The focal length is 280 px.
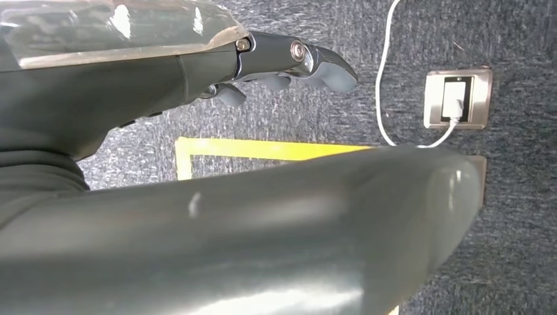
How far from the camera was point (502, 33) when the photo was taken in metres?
0.46

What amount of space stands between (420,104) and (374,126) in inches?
3.47

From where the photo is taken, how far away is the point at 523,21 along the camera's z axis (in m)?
0.45

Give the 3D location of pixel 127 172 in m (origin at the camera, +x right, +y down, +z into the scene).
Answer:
(-0.391, 0.031, 0.723)

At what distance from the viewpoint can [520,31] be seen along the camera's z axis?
452 mm

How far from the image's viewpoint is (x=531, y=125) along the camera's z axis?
0.47 m

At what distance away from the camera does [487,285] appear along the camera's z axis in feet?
1.80

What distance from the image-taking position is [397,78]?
51.3 cm

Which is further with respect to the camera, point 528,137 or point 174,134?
point 174,134

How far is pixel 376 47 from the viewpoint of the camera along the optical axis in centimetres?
51.3

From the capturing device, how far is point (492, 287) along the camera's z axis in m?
0.55

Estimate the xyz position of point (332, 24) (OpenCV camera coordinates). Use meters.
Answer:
(0.096, -0.253, 0.524)

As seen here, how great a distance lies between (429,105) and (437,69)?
0.06 metres

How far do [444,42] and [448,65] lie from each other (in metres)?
0.04

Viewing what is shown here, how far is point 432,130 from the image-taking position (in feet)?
1.70

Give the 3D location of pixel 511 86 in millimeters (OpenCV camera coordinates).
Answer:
(389, -124, 470)

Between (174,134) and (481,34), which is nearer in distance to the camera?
(481,34)

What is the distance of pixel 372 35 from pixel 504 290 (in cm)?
55.2

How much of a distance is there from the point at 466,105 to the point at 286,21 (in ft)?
1.19

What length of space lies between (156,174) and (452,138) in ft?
2.14
